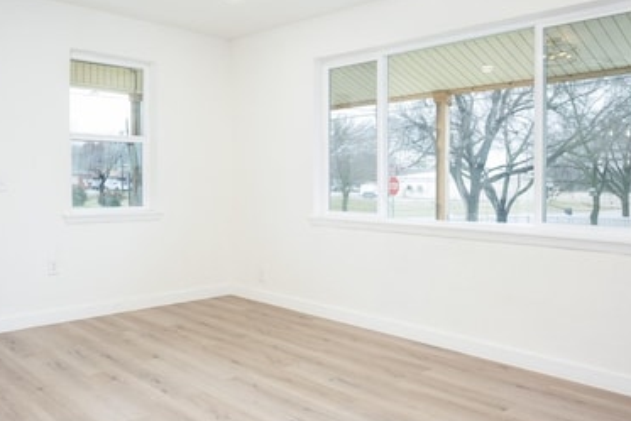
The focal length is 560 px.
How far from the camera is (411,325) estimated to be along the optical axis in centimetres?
428

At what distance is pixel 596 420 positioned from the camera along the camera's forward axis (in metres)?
2.96

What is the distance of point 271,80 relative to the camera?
528 centimetres

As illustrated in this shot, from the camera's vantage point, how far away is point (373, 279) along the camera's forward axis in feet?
14.9

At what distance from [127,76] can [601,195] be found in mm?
3939

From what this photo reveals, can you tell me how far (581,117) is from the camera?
3533mm

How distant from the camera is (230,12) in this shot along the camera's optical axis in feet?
15.4

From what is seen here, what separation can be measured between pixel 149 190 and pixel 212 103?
1096mm

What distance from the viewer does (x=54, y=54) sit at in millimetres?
4374

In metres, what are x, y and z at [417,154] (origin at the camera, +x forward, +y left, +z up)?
(4.40, -0.78, 0.44)

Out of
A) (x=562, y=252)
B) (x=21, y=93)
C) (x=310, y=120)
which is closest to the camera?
(x=562, y=252)

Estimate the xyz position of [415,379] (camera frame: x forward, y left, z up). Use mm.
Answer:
(3460, -584, -1002)

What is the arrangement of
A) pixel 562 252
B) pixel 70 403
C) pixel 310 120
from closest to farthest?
pixel 70 403, pixel 562 252, pixel 310 120

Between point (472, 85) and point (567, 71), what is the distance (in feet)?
2.13

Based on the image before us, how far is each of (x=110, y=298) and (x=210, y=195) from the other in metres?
1.40

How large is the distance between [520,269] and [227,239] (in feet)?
9.80

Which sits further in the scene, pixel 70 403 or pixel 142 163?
pixel 142 163

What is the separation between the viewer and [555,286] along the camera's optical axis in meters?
3.57

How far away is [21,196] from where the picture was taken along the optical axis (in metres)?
4.24

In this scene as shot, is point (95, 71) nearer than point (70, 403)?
No

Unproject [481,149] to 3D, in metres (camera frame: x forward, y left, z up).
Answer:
(4.03, -1.16, 0.44)

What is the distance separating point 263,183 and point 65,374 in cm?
263
